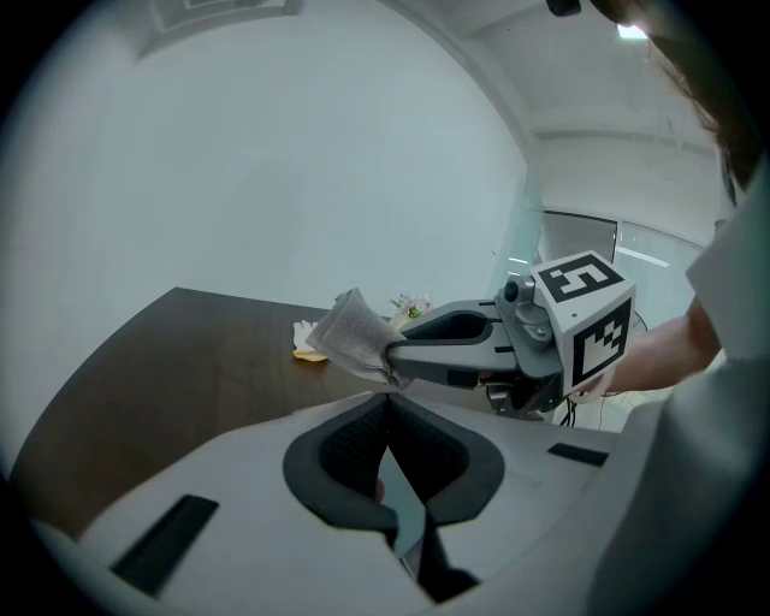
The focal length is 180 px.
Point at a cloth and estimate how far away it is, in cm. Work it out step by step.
Position in the image: (351, 338)
Edge pixels: (346, 369), (388, 323)
Apparent size = √((388 - 346)² + (369 - 323)²) = 62 px
Physical size ≈ 5.2 cm
Distance = focal length · physical size / apparent size = 180 · 5.2 / 62 = 15.1 cm
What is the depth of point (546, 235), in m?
2.181
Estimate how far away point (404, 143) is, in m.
0.692
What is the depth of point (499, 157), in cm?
111.2
